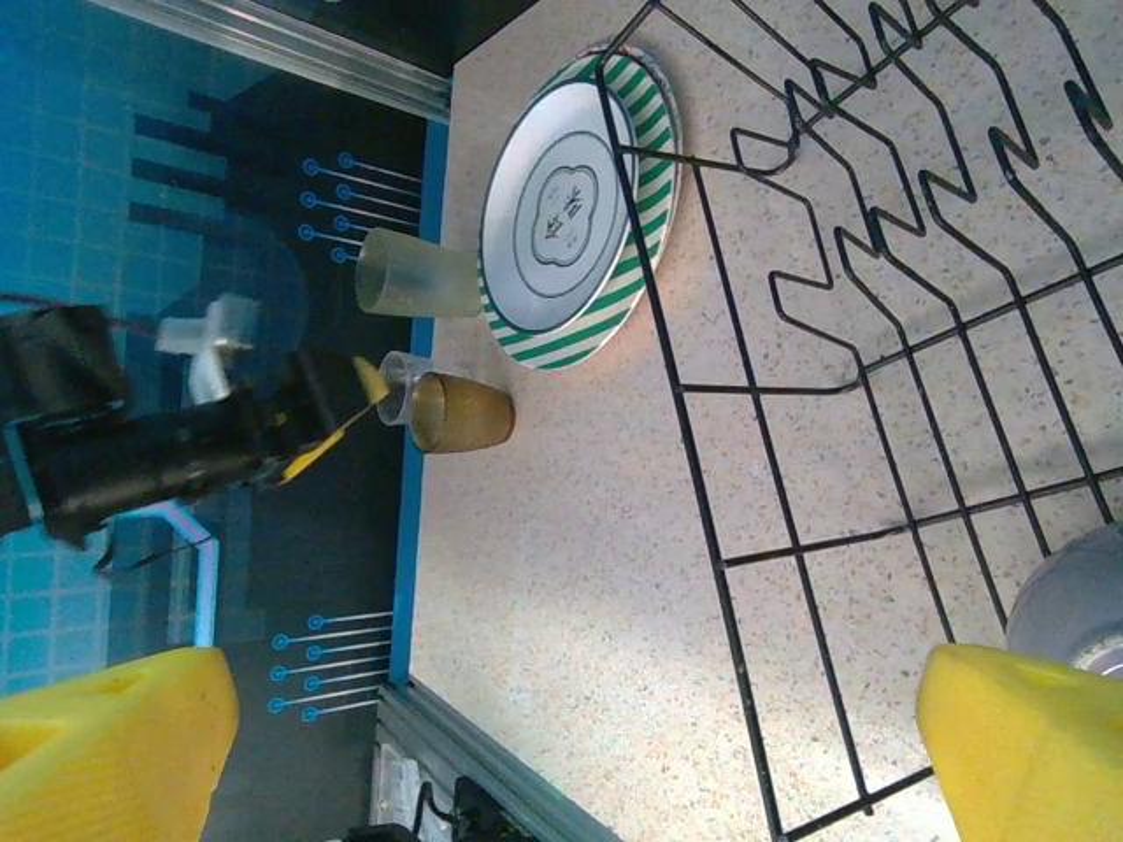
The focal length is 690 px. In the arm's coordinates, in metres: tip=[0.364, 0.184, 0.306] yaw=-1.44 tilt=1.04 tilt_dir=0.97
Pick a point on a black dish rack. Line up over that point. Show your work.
Black dish rack: at (813, 104)
Going straight down, the gripper lands at: (1082, 591)
Gap right in the picture: about -0.115 m
Gap up in the picture: about 0.258 m
Picture right, in the arm's axes = (cos(yaw), sin(yaw)) = (cos(-1.44), sin(-1.44)) = (0.130, -0.991)
Picture up, in the arm's axes = (-sin(yaw), cos(yaw)) = (0.991, 0.130)
Move = gap right * picture right + gap up * picture up = -0.115 * (0.130, -0.991) + 0.258 * (0.991, 0.130) = (0.241, 0.148) m
Goal = tip + move = (0.364, 0.184) + (0.241, 0.148) = (0.605, 0.332) m
Length of the move = sqrt(0.241^2 + 0.148^2) = 0.283 m
Lined up before the move (within 0.02 m)? 0.283 >= 0.02, so no
